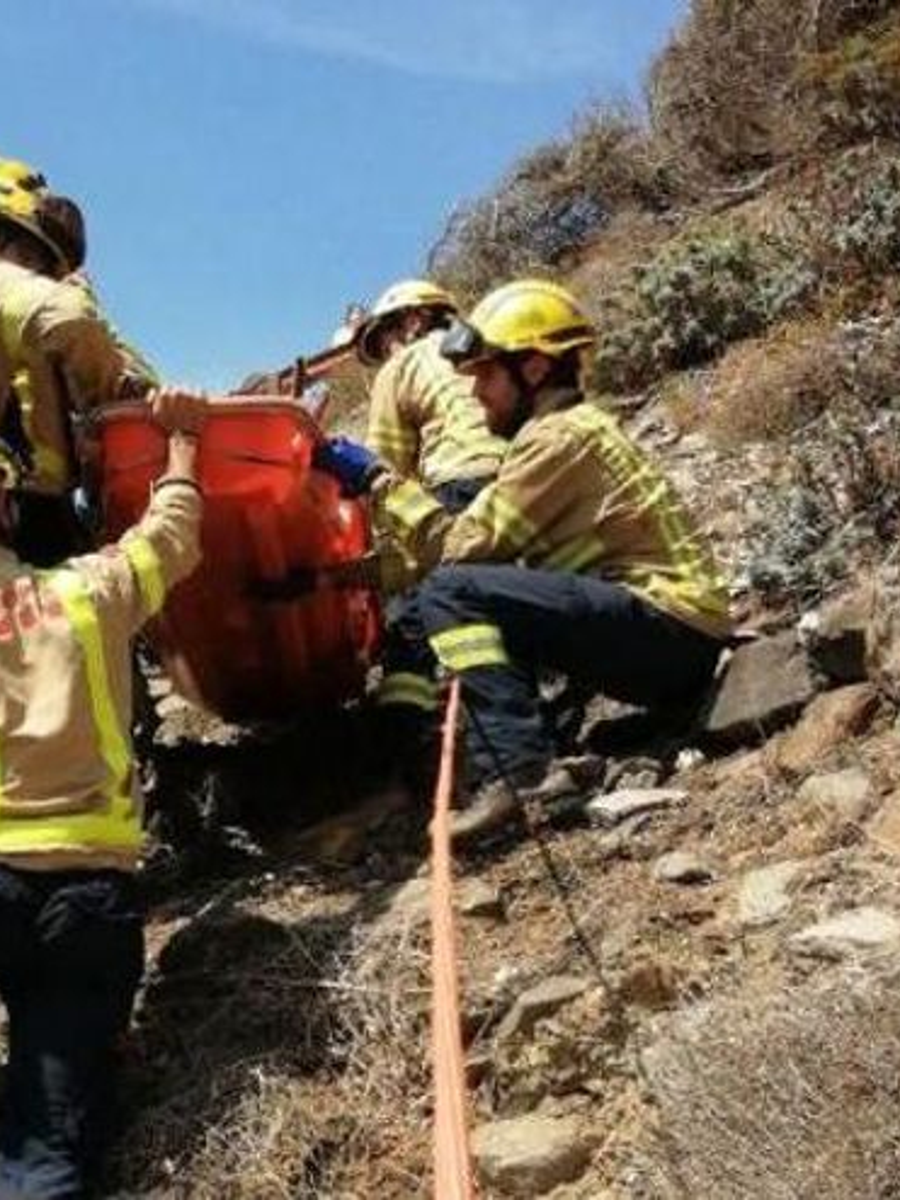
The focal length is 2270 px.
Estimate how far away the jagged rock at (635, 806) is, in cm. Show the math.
Endpoints: (588, 817), (683, 789)
True size ≈ 24.6 cm
Size in the image = √((683 - 588)² + (817 - 789)²) = 99 px
Depth = focal length · true size / size in the image = 2270 · 24.6 / 99 = 564.1 cm
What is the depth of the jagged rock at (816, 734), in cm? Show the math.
Endpoints: (774, 766), (875, 687)
True size ≈ 31.7 cm
Size in the image = √((875 - 774)² + (766 - 687)²) = 128 px
Depth = focal length · true size / size in the image = 2270 · 31.7 / 128 = 562.2 cm
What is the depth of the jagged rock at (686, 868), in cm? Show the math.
Endpoints: (649, 868), (712, 868)
True size ≈ 14.4 cm
Size in the image = 712 - 649 = 63 px
Depth = focal length · true size / size in the image = 2270 · 14.4 / 63 = 518.9 cm
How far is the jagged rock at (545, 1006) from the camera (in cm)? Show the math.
Endpoints: (494, 1040), (588, 978)
True size ≈ 23.0 cm
Size in the image = √((588 - 494)² + (1040 - 978)²) = 113 px
Depth = focal length · true size / size in the image = 2270 · 23.0 / 113 = 462.0 cm
